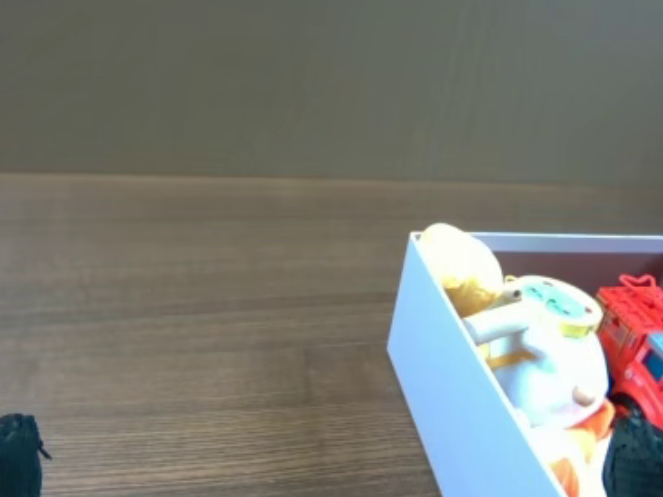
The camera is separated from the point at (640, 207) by 668mm.
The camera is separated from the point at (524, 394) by 307mm.
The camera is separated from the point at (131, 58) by 535mm.
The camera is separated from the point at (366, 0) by 549mm.
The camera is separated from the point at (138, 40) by 528mm.
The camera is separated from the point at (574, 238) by 369mm.
